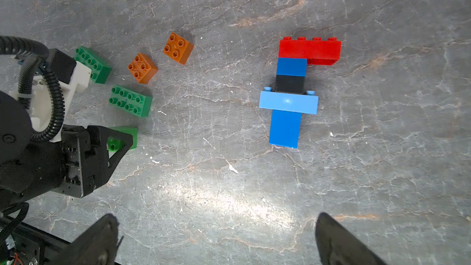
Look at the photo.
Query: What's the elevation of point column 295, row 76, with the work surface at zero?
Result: 3.2 cm
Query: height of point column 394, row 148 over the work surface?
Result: 0.0 cm
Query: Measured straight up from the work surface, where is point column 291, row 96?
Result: 3.2 cm
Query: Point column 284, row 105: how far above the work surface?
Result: 3.3 cm
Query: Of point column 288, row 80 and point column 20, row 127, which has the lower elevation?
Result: point column 288, row 80
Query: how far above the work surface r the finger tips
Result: 18.7 cm
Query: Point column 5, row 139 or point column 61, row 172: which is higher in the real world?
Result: point column 5, row 139
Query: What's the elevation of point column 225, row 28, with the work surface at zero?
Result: 0.0 cm
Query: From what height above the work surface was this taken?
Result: 27.9 cm
